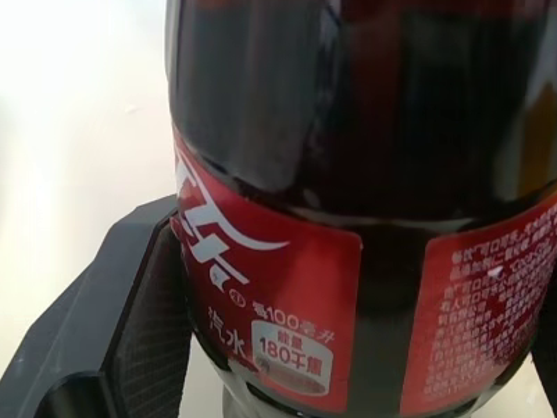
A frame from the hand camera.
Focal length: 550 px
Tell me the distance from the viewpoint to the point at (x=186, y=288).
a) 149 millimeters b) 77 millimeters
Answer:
b) 77 millimeters
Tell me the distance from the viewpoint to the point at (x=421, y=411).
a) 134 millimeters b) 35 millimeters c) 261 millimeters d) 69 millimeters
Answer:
d) 69 millimeters
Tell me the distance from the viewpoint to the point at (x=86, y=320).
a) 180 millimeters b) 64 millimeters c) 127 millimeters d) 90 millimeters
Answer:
b) 64 millimeters
